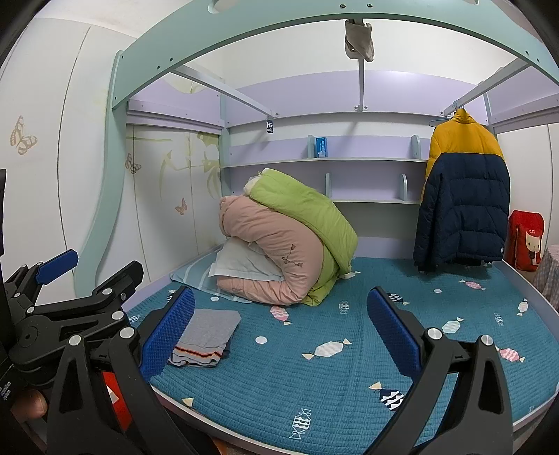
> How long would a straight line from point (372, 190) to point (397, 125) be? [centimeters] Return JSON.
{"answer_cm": 45.7}
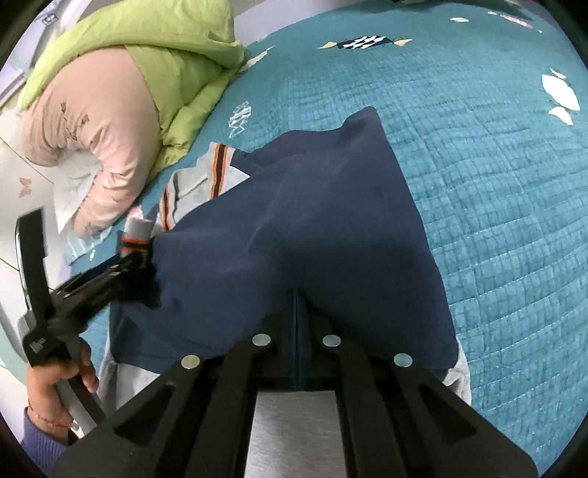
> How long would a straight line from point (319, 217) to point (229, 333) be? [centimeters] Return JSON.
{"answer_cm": 9.8}
